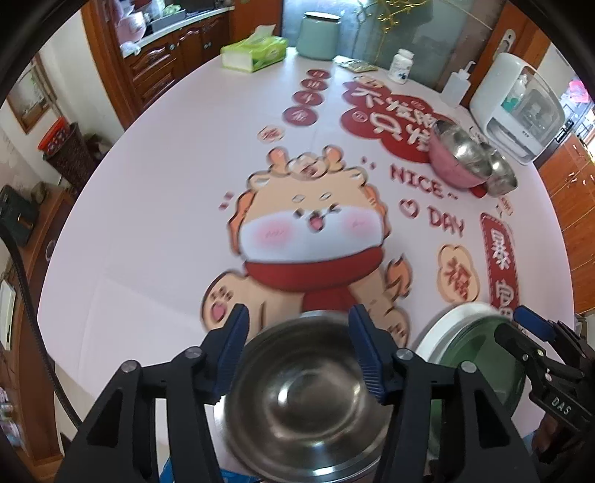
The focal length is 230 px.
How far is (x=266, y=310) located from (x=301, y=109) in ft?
1.04

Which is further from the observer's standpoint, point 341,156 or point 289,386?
point 341,156

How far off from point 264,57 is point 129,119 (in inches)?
37.87

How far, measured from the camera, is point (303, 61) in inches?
16.77

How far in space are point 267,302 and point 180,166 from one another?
212 millimetres

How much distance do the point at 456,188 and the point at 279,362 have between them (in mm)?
363

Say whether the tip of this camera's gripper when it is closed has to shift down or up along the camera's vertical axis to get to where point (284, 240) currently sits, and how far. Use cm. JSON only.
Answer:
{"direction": "up", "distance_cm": 4.6}

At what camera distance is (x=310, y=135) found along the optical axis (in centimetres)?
30.2

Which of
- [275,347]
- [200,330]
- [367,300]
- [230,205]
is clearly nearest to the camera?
[275,347]

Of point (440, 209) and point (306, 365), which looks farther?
point (440, 209)

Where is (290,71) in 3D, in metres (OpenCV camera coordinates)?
(-0.011, -0.405, 0.394)

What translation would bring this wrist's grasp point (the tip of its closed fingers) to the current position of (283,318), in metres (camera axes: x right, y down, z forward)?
(-0.012, 0.027, 0.074)

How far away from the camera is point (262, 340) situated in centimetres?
15.6

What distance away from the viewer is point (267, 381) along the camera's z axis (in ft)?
0.55

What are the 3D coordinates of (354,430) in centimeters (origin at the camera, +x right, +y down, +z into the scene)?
(5.3, 16.2, 15.7)

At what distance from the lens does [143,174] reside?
0.25m

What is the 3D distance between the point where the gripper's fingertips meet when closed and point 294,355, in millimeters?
66

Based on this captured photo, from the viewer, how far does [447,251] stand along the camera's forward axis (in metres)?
0.25

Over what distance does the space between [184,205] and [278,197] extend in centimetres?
11.1

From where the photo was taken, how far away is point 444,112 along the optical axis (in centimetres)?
41.5

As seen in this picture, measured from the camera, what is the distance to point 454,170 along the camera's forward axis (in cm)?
25.1

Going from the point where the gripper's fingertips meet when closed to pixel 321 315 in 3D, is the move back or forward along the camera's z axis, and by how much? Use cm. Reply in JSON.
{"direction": "forward", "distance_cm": 3.5}

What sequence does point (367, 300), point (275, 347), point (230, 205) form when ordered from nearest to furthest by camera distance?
1. point (275, 347)
2. point (367, 300)
3. point (230, 205)

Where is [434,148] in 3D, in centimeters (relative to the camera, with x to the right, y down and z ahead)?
(20.3, -15.2, 26.6)

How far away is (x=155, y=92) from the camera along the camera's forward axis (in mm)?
921

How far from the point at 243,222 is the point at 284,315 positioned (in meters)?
0.11

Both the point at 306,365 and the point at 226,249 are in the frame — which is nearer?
the point at 306,365
